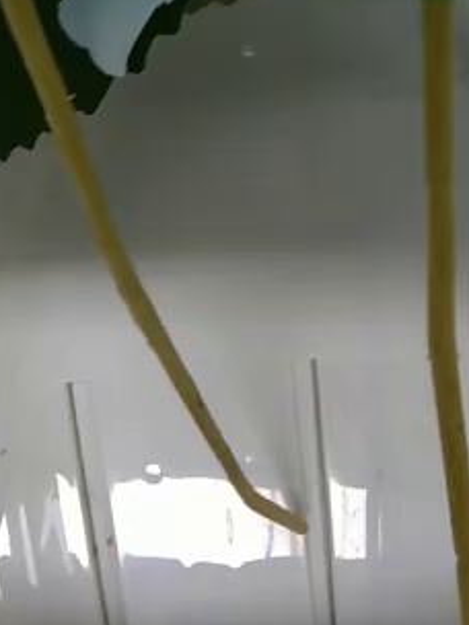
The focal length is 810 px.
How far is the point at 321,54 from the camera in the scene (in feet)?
0.496

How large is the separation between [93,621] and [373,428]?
7.7cm

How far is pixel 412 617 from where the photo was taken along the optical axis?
0.610 ft

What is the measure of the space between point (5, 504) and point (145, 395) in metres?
0.040

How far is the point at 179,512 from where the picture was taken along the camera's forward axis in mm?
181

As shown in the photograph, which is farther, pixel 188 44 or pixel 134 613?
pixel 134 613

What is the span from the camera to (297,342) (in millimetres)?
168

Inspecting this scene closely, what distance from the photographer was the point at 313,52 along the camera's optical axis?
0.151 m

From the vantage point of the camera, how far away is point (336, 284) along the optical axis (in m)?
0.164

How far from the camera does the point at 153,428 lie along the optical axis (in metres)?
0.172

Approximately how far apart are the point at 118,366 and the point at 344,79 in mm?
74

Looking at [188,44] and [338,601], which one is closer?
[188,44]

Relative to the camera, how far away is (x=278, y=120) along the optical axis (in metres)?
0.155

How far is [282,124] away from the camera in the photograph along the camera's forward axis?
0.510ft

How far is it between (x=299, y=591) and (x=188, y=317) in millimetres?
68

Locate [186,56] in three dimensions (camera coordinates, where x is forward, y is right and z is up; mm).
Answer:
(151, -9, 49)

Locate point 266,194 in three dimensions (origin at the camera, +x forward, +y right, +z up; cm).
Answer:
(15.9, 0.6, 2.4)

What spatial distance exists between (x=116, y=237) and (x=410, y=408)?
7.1cm

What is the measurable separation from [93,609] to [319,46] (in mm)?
131

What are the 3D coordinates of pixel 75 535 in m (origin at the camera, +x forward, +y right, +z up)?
(0.181, -0.035, -0.049)
